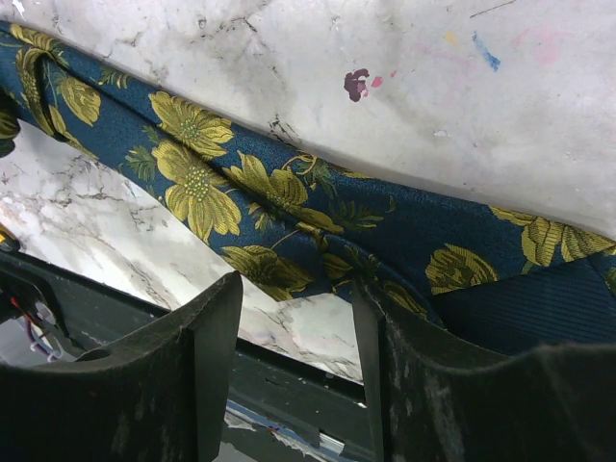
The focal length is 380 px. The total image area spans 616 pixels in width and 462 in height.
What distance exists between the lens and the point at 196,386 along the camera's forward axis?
0.092 metres

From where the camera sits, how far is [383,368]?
0.087m

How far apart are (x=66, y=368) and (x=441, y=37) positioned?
10.7cm

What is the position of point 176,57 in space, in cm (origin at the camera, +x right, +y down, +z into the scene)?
(-5.1, -6.7, 14.2)

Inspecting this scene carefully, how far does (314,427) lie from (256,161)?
0.578 feet

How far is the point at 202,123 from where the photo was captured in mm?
143

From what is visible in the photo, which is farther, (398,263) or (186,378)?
(398,263)

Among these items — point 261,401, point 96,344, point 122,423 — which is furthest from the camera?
point 96,344

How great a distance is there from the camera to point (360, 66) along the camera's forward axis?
110mm

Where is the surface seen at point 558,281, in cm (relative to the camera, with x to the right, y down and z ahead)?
(7.1, 1.4, 10.7)

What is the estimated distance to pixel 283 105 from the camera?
0.425ft

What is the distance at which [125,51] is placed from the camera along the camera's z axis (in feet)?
0.504

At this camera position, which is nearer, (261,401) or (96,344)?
(261,401)

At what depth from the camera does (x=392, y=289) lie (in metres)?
0.131

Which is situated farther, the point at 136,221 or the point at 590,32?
the point at 136,221

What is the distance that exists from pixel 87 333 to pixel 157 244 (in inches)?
7.97

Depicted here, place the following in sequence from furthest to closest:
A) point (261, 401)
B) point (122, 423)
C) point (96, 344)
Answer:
point (96, 344)
point (261, 401)
point (122, 423)

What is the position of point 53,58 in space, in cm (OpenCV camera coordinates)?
(-11.4, -7.8, 16.5)

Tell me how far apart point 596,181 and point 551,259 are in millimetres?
23

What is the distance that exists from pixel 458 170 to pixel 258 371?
17.6 centimetres

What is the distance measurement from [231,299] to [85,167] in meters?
0.143

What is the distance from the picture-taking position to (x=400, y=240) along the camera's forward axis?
0.409ft

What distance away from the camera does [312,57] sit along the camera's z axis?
0.116 metres
